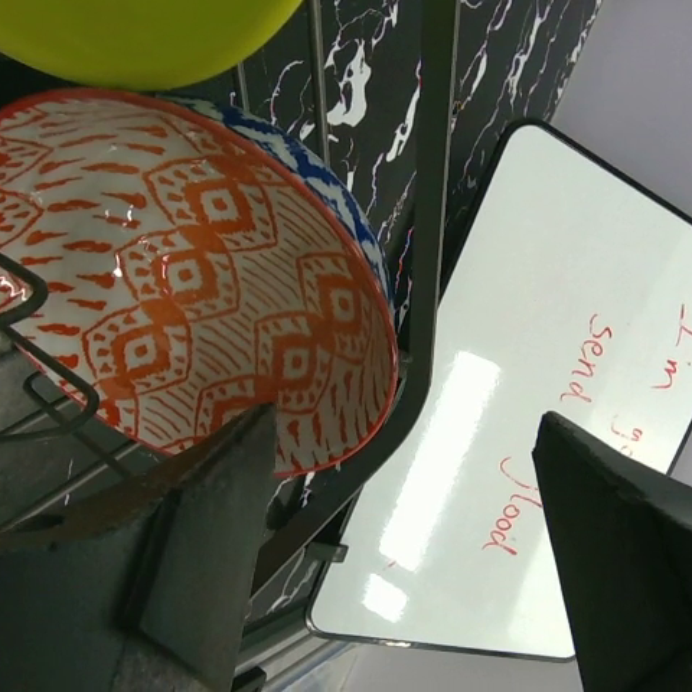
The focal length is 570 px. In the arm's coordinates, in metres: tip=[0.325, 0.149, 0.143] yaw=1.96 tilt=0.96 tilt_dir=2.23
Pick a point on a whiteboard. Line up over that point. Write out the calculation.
Whiteboard: pixel (593, 309)
Where the gripper would land: (378, 412)
Error right in the picture ≈ 0.309 m
Error up in the picture ≈ -0.143 m (as if seen from straight overhead; perspective puts the point's pixel above the landing spot)
Picture right, in the arm's axes = (cos(yaw), sin(yaw)) = (cos(1.96), sin(1.96)) = (-0.379, 0.925)
Picture up, in the arm's axes = (-sin(yaw), cos(yaw)) = (-0.925, -0.379)
Move = error right * picture right + error up * picture up = 0.309 * (-0.379, 0.925) + (-0.143) * (-0.925, -0.379) = (0.015, 0.340) m
New position = tip + move = (0.325, 0.149) + (0.015, 0.340) = (0.340, 0.489) m
Length of the move = sqrt(0.015^2 + 0.340^2) = 0.340 m
Lined up already (within 0.02 m)? 0.340 >= 0.02, so no
